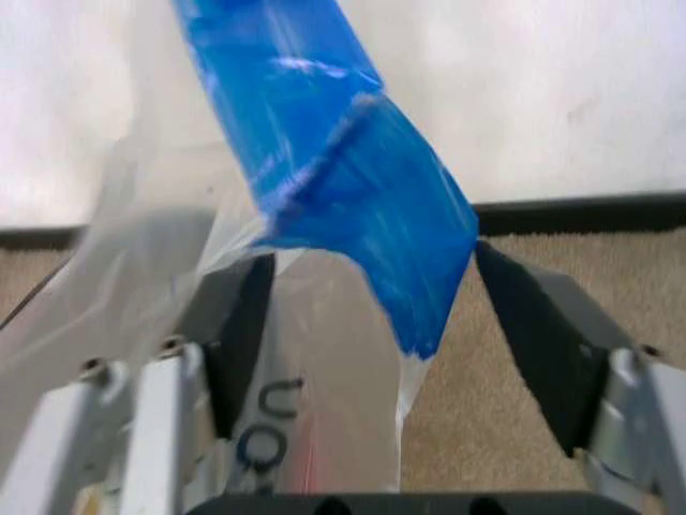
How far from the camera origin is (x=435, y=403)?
1.441 feet

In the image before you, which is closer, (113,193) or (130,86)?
(130,86)

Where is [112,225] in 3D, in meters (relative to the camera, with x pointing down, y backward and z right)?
(-0.050, -0.678, -0.446)

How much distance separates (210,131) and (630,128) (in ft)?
1.81

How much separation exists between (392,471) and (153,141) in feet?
1.63

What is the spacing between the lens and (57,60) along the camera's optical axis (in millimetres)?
480

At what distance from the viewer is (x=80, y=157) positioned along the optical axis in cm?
58.3

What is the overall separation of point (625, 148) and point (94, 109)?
2.429 ft

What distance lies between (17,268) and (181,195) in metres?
0.47

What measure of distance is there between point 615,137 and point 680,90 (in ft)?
0.21

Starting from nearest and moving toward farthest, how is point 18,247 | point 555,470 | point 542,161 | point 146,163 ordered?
point 555,470
point 542,161
point 146,163
point 18,247

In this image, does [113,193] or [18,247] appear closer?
[113,193]

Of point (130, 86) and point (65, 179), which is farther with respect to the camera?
point (65, 179)

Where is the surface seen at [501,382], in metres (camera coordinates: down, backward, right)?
(0.115, -0.433, 0.203)

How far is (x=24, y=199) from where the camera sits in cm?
67.7

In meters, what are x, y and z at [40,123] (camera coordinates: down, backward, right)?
(-0.164, -0.554, -0.482)

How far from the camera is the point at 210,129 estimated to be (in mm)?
508

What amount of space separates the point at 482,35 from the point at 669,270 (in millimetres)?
352

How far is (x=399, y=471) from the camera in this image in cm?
40.9

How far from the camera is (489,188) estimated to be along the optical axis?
1.630ft

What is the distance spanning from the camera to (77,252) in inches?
28.67

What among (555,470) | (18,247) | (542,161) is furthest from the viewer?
(18,247)

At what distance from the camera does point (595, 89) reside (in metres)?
0.40
